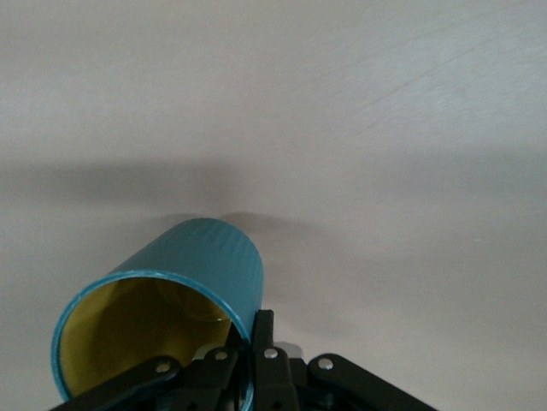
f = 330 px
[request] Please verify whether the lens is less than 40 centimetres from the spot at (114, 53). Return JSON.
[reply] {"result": true}
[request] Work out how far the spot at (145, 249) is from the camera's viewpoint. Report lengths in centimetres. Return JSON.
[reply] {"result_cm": 15.9}
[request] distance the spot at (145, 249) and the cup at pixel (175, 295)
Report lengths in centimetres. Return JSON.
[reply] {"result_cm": 8.5}
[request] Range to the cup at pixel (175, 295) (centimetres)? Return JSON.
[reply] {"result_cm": 23.3}
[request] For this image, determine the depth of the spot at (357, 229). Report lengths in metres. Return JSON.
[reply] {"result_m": 0.255}
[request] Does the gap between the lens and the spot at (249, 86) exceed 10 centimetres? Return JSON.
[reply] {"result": true}
